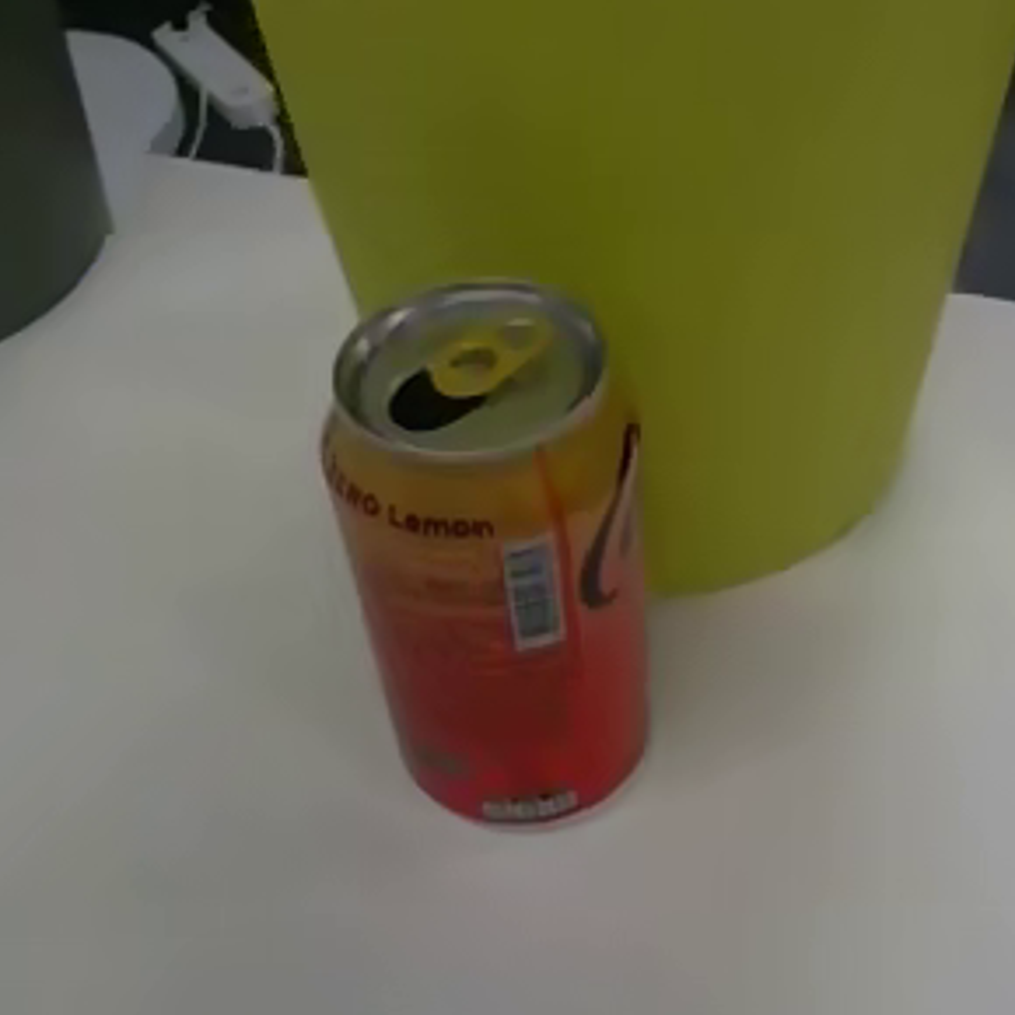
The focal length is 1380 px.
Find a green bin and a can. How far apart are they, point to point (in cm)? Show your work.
Green bin: at (638, 22), depth ≈ 24.8 cm
Can: at (488, 561), depth ≈ 26.2 cm
Offset in the image plane ≈ 10.1 cm
Depth offset = 26.2 − 24.8 = 1.4 cm
Total distance = √(offset in the image plane² + depth offset²) = √(10.1² + 1.4²) = 10.2 cm
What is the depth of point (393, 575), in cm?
27.2
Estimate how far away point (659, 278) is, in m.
0.297
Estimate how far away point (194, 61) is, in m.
2.095
